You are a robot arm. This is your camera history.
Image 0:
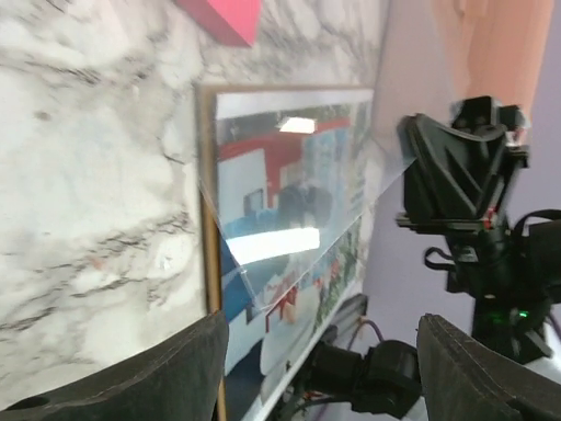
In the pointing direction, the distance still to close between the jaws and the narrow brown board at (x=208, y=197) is 125 mm.
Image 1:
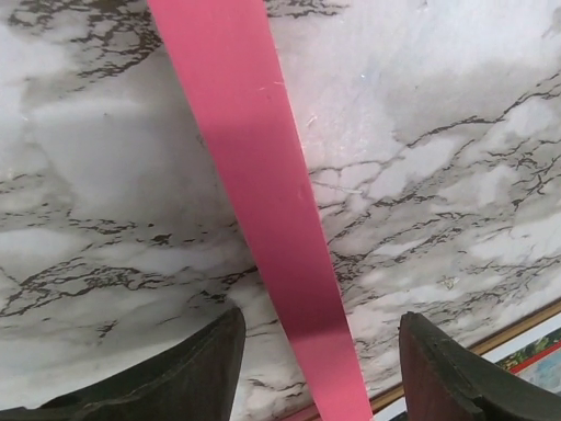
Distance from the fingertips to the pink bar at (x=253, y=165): 64 mm.
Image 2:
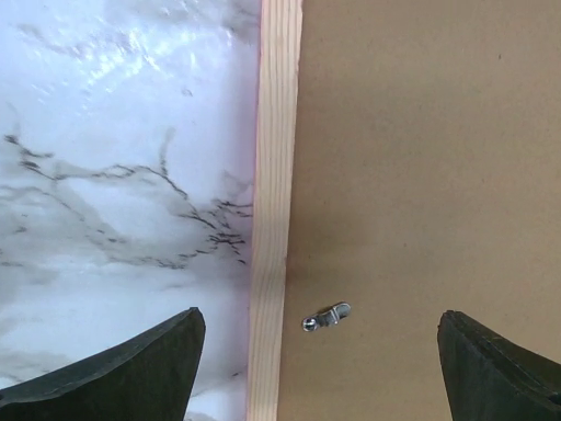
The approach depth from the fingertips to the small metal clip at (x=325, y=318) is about 31 mm.
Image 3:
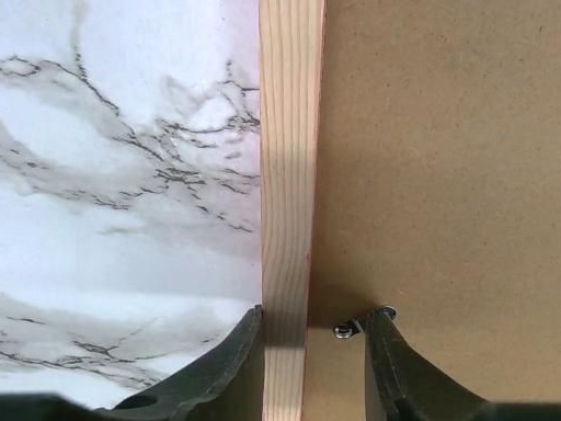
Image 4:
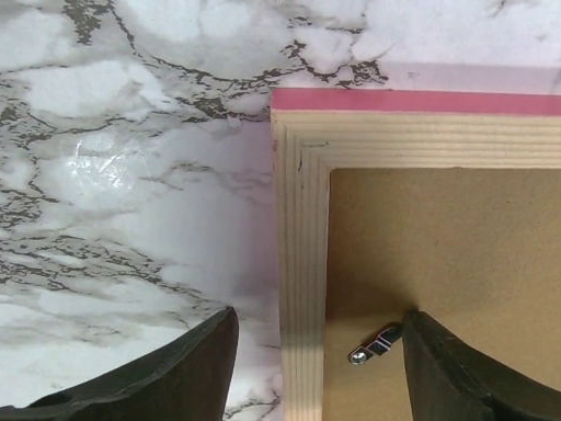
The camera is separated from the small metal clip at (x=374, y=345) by 157 mm.
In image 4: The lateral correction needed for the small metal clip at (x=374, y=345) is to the right.
